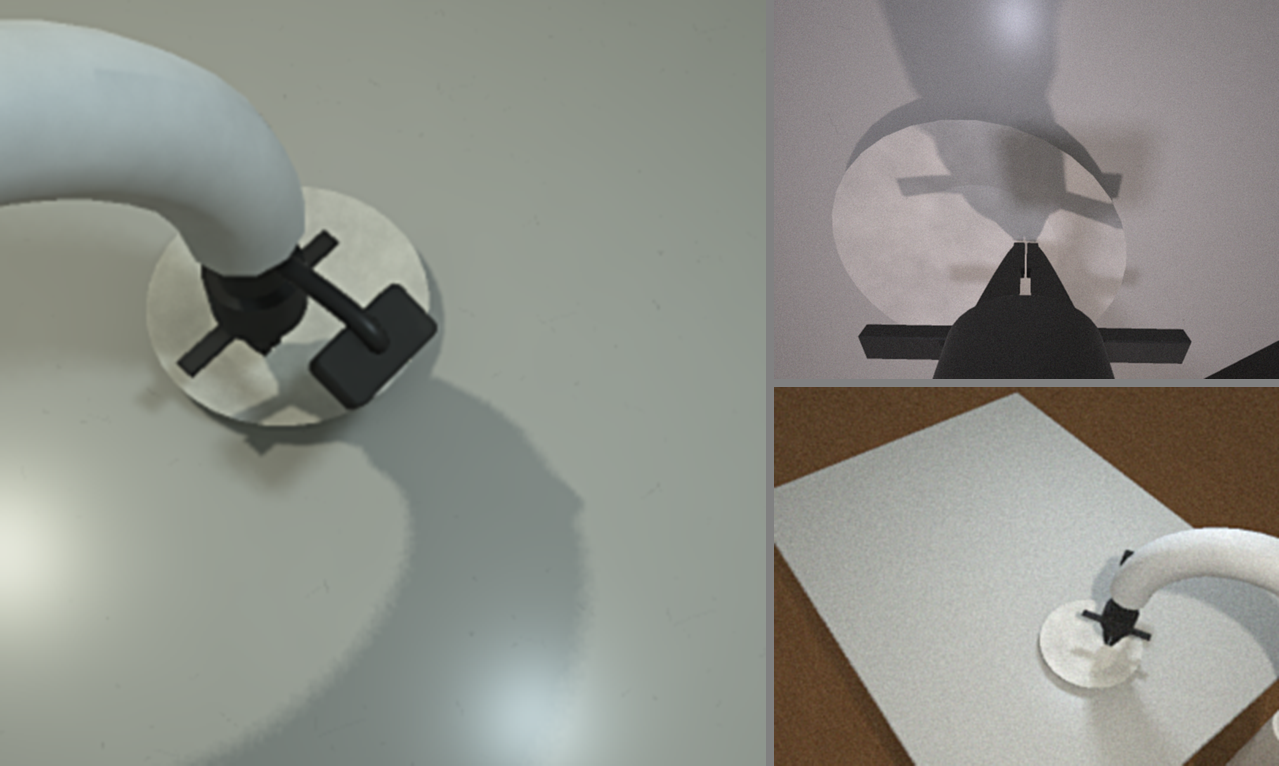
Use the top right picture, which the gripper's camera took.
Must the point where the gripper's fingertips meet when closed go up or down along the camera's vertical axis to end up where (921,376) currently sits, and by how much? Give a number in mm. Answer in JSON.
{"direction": "down", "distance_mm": 182}

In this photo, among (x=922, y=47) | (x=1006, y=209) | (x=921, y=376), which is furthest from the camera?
(x=921, y=376)

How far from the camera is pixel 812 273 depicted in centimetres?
19.3

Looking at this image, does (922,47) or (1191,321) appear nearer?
(922,47)

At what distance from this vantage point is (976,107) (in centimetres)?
12.5

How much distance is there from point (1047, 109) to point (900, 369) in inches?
12.85

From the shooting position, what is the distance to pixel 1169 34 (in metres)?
0.106

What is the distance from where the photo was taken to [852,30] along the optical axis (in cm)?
11.3

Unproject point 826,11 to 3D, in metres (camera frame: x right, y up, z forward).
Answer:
(-0.102, 0.091, 0.110)

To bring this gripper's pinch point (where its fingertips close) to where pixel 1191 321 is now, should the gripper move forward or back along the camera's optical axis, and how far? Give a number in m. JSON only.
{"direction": "forward", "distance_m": 0.037}

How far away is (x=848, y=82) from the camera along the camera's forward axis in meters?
0.124

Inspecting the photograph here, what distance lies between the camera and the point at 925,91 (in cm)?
12.3

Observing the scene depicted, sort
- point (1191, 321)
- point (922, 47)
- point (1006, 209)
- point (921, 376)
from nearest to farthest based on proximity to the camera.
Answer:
point (922, 47) < point (1006, 209) < point (1191, 321) < point (921, 376)

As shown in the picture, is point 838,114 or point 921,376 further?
point 921,376

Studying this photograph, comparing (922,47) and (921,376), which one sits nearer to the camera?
(922,47)

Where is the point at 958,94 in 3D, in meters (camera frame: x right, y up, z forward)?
(-0.039, 0.054, 0.123)

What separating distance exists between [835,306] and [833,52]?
22.5cm

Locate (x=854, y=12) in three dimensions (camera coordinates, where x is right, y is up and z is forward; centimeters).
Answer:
(-8.7, 9.0, 11.0)

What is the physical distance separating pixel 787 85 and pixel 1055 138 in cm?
16.0

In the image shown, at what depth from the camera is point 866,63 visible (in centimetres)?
11.9

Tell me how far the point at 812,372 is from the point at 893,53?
387 mm

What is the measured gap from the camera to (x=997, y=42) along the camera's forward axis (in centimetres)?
11.2

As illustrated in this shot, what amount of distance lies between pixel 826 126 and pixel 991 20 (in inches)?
4.72

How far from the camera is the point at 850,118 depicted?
132mm

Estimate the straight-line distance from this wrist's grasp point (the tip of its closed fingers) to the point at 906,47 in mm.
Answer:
137

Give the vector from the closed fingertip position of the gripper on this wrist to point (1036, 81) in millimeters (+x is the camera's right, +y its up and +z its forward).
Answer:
(6, 99, -34)
